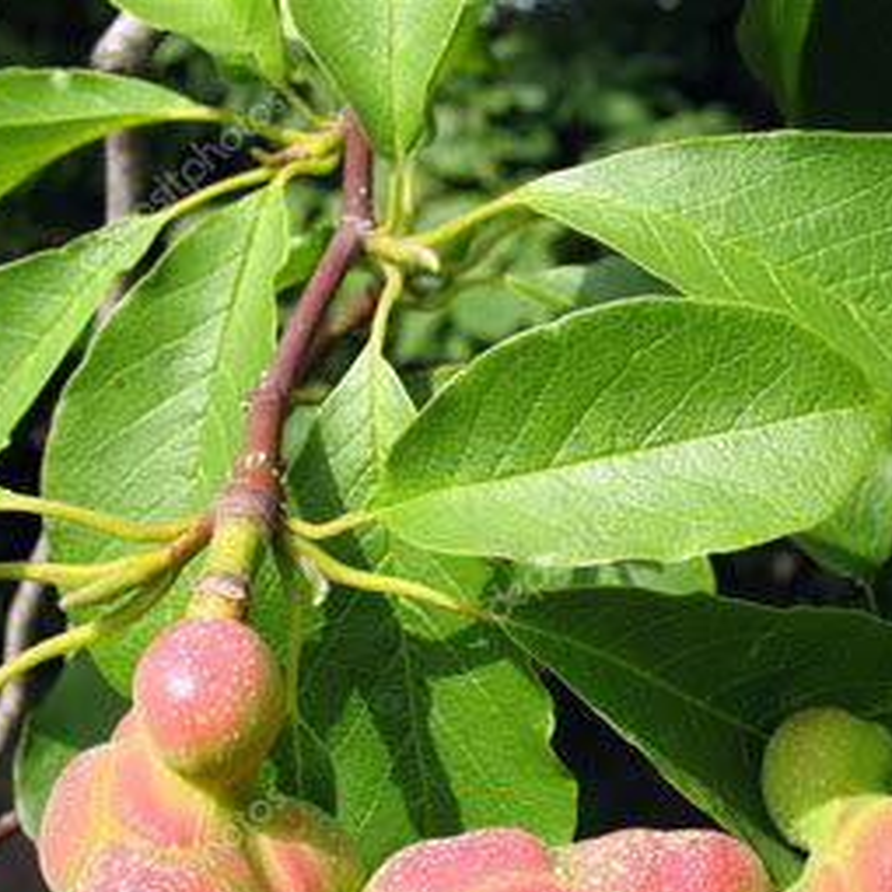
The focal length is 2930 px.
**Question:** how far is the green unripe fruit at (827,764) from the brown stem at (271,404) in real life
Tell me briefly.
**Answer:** Somewhere around 65 mm.

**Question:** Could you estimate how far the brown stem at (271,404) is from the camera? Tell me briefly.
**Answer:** About 285 mm from the camera.

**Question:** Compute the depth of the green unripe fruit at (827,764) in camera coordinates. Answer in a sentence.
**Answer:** Its depth is about 287 mm.

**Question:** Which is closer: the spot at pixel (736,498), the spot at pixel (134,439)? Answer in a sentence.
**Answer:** Pretty sure it's the spot at pixel (736,498).

